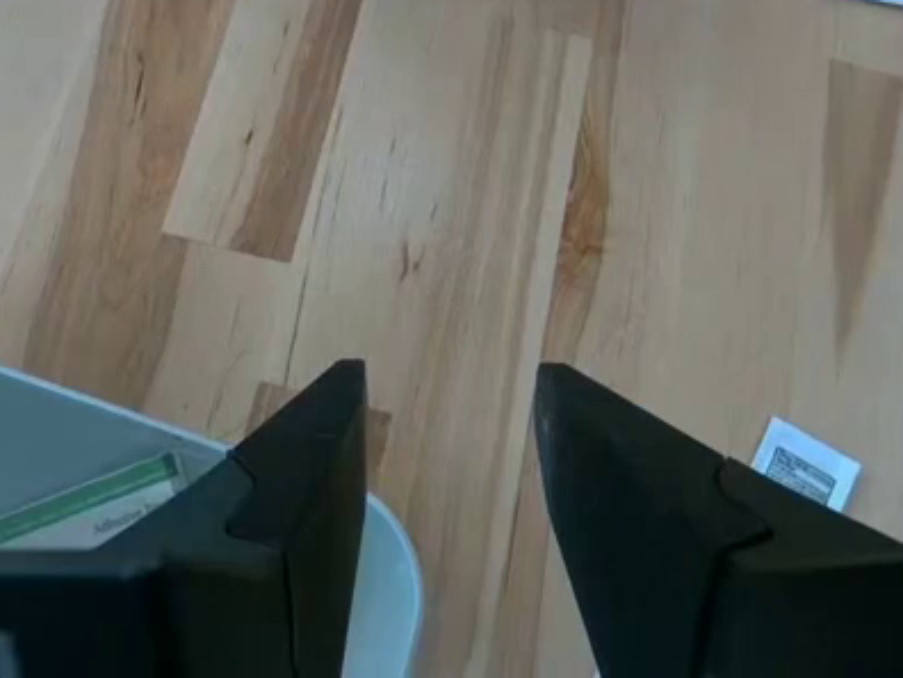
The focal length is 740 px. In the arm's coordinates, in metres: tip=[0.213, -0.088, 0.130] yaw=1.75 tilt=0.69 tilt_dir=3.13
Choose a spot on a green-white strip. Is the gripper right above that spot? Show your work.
Green-white strip: pixel (71, 507)
Going straight down, the gripper lands at: (364, 469)
Gap right in the image ≈ -0.088 m
Gap up in the image ≈ -0.013 m
Image right, in the arm's axes = (cos(yaw), sin(yaw)) = (cos(1.75), sin(1.75)) = (-0.178, 0.984)
Image up, in the arm's axes = (-sin(yaw), cos(yaw)) = (-0.984, -0.178)
Move = gap right * image right + gap up * image up = -0.088 * (-0.178, 0.984) + (-0.013) * (-0.984, -0.178) = (0.028, -0.084) m
New position = tip + move = (0.213, -0.088) + (0.028, -0.084) = (0.241, -0.172) m
Length of the move = sqrt(0.028^2 + (-0.084)^2) = 0.089 m
Lined up (within 0.02 m)? 0.089 >= 0.02, so no
